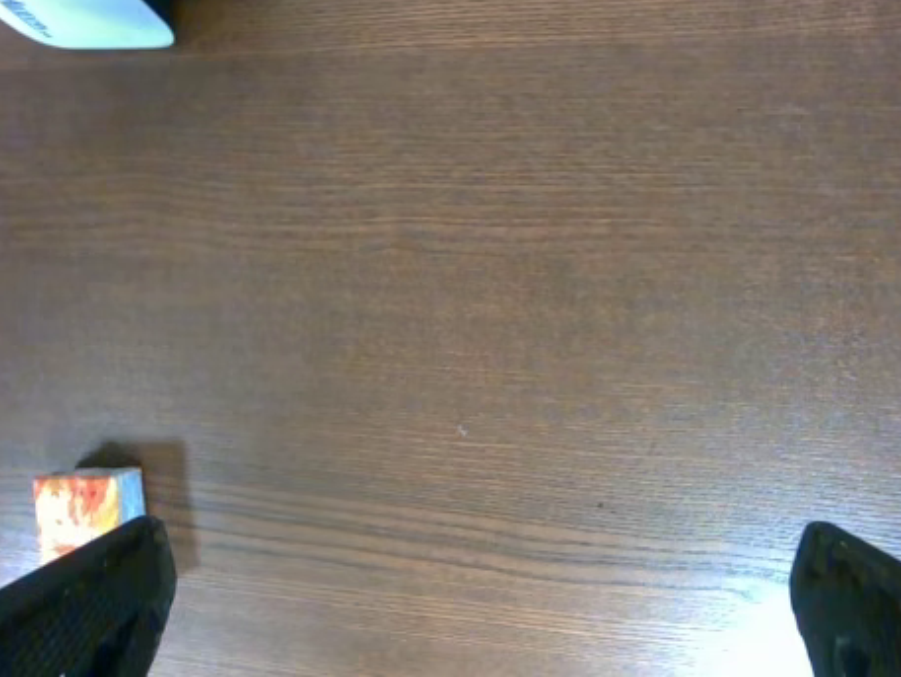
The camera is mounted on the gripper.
Question: Along the approach direction, how far must the gripper still advance to reach the white glowing scanner? Report lengths in centimetres. Digits only.
Answer: 27.4

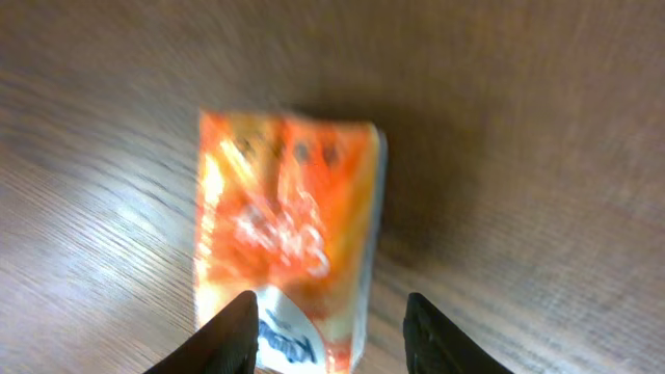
Question: Along the approach direction, how far must the gripper still advance to reach the orange plastic-wrapped packet? Report lengths in centimetres. Digits only.
Answer: 1.0

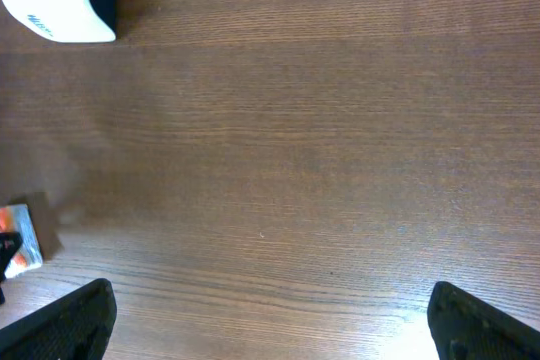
Question: Along the approach direction, how far must the gripper still advance to reach the orange plastic-wrapped packet? Report lengths in centimetres. Digits only.
Answer: 23.5

